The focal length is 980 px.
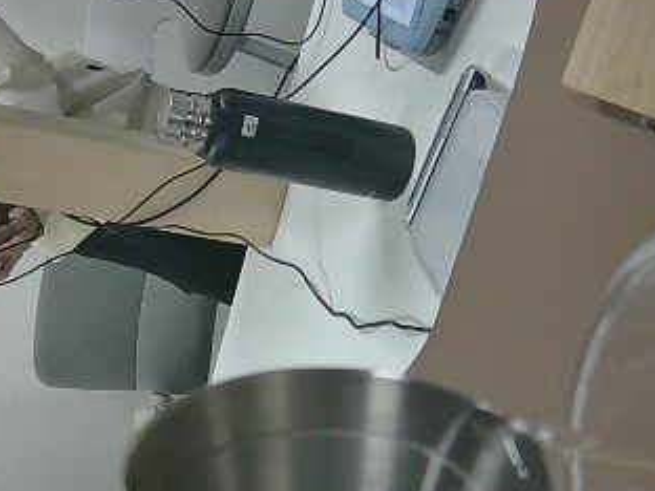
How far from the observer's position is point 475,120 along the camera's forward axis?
0.73m

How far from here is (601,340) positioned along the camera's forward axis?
5.85 inches

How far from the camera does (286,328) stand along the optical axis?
1110 mm

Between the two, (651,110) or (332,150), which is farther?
(332,150)

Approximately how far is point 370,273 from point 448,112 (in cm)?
20.1

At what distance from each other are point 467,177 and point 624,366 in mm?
577

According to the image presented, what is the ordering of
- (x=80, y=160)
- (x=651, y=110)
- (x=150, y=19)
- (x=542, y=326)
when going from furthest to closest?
1. (x=150, y=19)
2. (x=80, y=160)
3. (x=542, y=326)
4. (x=651, y=110)

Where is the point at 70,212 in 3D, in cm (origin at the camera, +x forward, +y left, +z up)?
(110.9, 29.7, 3.8)

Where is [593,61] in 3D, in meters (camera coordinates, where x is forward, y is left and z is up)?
(0.462, -0.121, 0.085)

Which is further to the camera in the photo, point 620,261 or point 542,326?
point 542,326

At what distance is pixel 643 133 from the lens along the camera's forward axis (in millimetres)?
447

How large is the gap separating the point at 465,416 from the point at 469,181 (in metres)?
0.51

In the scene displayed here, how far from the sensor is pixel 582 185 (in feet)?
1.57

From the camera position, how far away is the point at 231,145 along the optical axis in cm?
82.2

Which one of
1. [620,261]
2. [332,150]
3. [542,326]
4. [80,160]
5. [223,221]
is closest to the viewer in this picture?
[620,261]

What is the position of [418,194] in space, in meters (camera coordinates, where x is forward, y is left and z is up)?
(0.815, -0.075, 0.043)

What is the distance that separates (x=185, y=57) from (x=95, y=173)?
2.968 ft

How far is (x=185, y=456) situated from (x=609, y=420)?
0.335 ft

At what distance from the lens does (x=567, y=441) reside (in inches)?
6.02

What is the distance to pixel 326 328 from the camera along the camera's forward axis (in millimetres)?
1009

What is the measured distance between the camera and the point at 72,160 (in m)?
1.09

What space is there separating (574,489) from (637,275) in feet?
0.11
